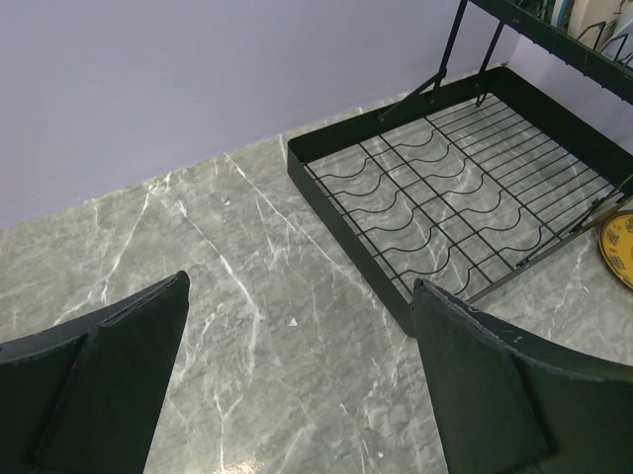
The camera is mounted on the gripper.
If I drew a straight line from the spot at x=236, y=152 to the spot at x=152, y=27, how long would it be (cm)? Roughly 20.7 cm.
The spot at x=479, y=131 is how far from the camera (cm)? 61.2 cm.
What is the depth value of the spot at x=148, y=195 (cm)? Estimated at 53.3 cm.
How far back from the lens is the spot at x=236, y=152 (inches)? Estimated at 23.1 in.
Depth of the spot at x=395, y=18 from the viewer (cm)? Estimated at 55.6 cm.
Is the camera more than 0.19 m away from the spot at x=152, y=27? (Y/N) Y.
